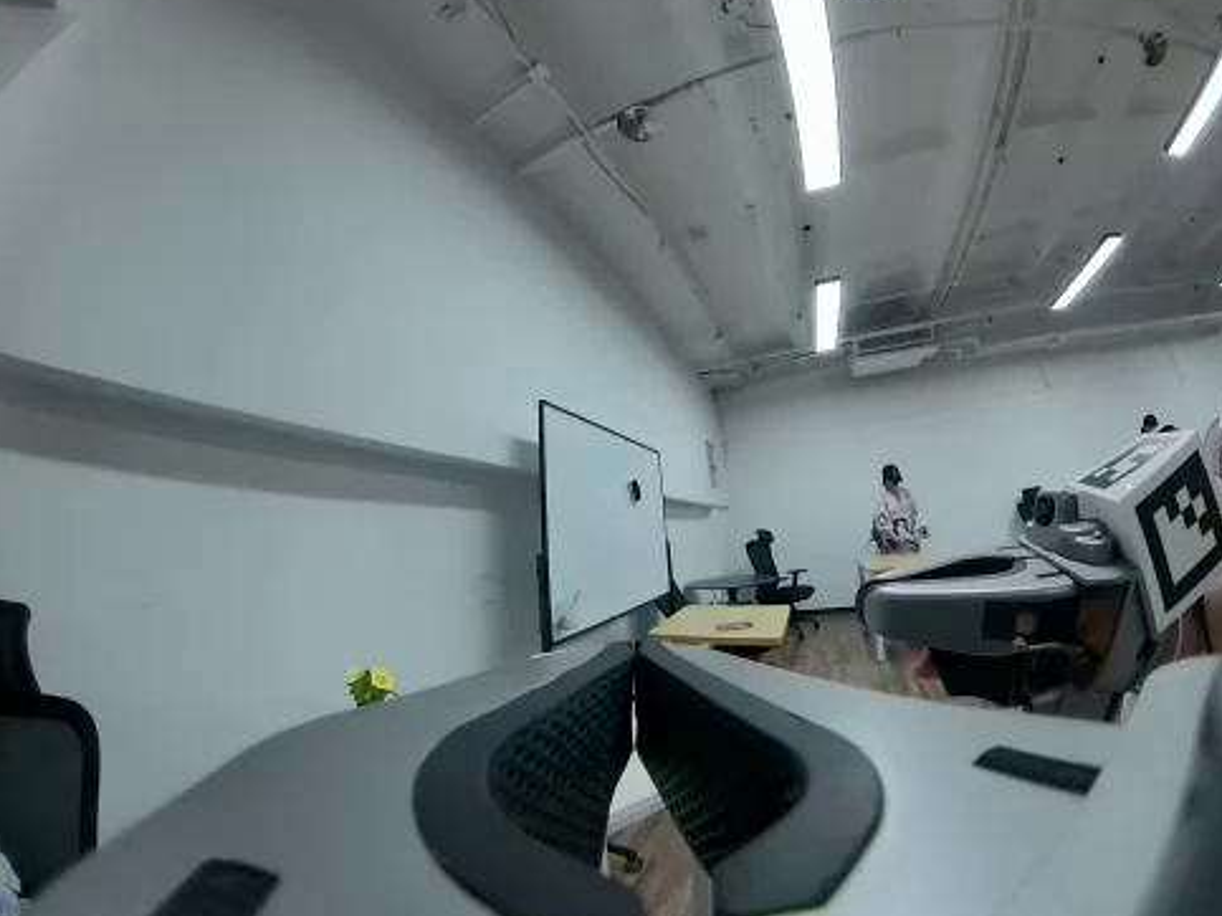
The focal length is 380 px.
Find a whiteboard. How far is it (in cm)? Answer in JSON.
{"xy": [603, 519], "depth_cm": 171.8}
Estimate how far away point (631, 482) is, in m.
2.053
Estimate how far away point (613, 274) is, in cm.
282.3
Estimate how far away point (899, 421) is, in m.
4.477
